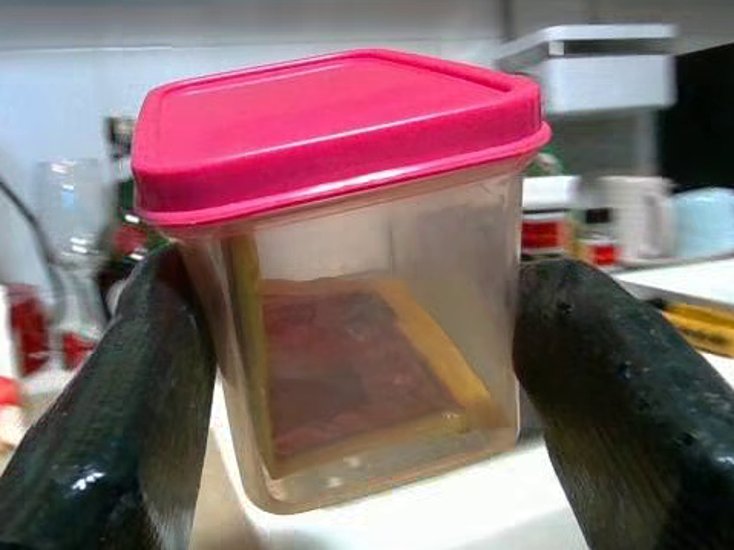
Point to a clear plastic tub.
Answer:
[363, 350]

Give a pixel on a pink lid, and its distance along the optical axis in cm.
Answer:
(328, 126), 7.9 cm

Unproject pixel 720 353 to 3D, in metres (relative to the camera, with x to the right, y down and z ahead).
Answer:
(0.257, 0.056, 0.475)

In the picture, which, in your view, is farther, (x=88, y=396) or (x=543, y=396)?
(x=543, y=396)

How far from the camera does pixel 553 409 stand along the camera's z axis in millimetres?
84

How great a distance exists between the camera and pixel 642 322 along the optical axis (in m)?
0.073

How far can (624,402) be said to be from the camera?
2.68 inches

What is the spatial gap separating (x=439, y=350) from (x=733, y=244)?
811 millimetres

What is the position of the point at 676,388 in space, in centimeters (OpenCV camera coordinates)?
(3.1, 1.1, 6.5)

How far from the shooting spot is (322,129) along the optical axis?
7.9 cm

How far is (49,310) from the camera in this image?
0.589 meters

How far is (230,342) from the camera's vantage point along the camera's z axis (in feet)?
0.292

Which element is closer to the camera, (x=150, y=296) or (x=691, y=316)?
(x=150, y=296)

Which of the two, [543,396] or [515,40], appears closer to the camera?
[543,396]

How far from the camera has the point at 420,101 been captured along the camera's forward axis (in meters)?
0.086

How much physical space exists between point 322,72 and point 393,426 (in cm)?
7.3

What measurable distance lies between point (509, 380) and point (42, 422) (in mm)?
72

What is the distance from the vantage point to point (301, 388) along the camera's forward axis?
0.320ft

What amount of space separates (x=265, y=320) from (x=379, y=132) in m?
0.031
